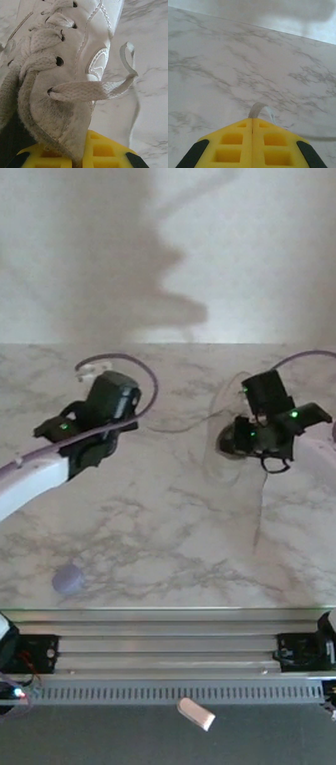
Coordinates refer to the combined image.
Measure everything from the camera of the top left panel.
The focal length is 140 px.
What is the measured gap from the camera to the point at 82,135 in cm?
6.6

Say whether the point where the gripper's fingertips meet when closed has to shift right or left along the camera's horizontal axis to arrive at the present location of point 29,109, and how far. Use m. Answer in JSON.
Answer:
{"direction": "left", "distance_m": 0.019}

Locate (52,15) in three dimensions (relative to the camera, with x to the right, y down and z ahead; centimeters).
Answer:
(-1.8, -3.9, 7.8)

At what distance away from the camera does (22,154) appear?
6.0 cm

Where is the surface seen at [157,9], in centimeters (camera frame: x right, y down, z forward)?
(11.5, -11.7, 22.2)

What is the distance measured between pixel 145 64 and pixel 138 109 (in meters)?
0.071

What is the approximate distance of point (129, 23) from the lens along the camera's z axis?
0.746 feet

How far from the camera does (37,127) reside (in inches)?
2.19

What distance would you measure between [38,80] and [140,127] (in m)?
0.202

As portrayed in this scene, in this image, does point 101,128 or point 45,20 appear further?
point 101,128

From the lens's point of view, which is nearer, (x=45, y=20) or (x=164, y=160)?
(x=45, y=20)

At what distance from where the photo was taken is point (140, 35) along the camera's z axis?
0.224 m

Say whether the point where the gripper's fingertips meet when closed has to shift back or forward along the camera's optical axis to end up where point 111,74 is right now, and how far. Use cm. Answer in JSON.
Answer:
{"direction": "forward", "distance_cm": 13.5}

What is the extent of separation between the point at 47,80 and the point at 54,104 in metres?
0.011

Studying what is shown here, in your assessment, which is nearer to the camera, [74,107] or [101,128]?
[74,107]

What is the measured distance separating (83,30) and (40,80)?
46 mm

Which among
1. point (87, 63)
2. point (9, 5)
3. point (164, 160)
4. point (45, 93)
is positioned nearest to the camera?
point (45, 93)

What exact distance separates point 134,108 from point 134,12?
0.507ft

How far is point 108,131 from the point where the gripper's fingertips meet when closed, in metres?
0.143

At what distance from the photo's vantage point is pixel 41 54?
65 millimetres

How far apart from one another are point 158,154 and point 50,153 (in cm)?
20.9

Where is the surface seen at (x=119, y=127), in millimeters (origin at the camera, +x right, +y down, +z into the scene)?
(56, 69, 221)

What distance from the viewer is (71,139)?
0.201 ft

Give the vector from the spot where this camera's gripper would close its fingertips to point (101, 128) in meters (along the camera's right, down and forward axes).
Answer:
(0.032, 0.036, 0.133)

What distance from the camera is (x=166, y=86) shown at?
0.703 ft

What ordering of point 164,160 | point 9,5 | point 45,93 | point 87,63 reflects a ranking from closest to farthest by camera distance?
point 45,93 < point 87,63 < point 164,160 < point 9,5

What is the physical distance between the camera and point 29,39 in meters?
0.069
